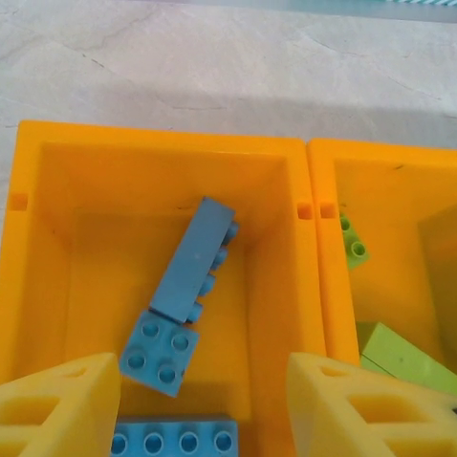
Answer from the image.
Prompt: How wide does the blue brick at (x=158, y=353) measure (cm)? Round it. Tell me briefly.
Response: Best guess: 3 cm.

